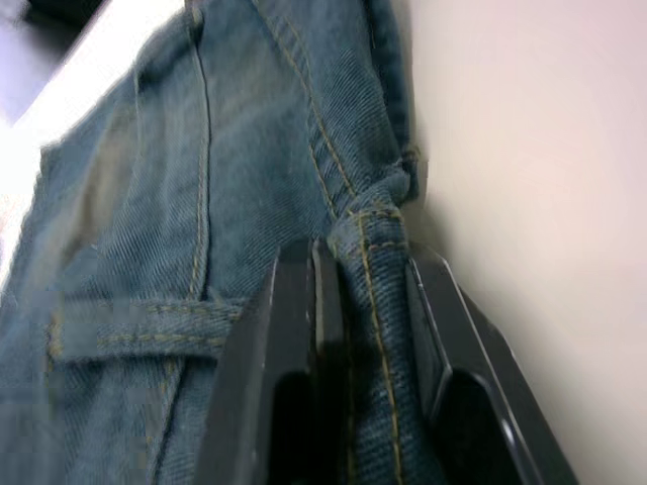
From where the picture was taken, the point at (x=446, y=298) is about 6.5 cm away.
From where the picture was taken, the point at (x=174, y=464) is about 8.5 cm away.
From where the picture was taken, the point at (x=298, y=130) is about 12.0 cm away.
